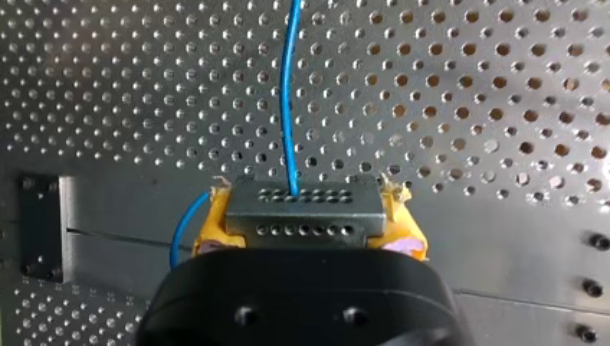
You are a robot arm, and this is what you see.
The extra depth of the point at column 130, row 16 over the point at column 525, row 182 is 7 centimetres.
Of the point at column 518, row 216 and the point at column 19, row 113, the more distant from the viewpoint is the point at column 19, row 113.
From the lens, the point at column 232, row 28 is about 32 centimetres away.
The point at column 521, row 273 sits 28 centimetres from the camera.
